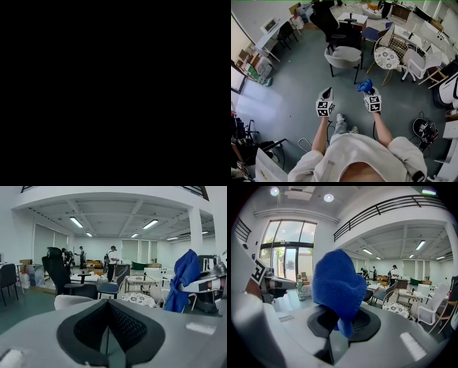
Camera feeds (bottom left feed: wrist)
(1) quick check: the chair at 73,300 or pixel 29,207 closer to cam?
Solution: Should be the chair at 73,300.
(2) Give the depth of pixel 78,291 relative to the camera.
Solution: I'd estimate 1.258 m.
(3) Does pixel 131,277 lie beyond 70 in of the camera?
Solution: yep
